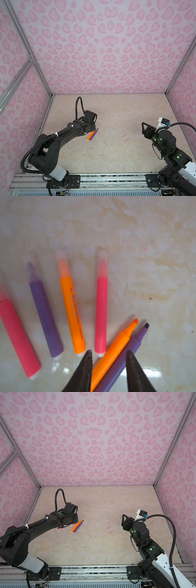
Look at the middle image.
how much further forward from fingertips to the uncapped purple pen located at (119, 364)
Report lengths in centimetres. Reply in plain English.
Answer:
The fingertips would draw level with the uncapped purple pen located at (119, 364) after a forward move of 3.0 centimetres.
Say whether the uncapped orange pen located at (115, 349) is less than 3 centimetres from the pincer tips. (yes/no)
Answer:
no
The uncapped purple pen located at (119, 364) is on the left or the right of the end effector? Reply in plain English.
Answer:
The lateral correction needed for the uncapped purple pen located at (119, 364) is to the right.
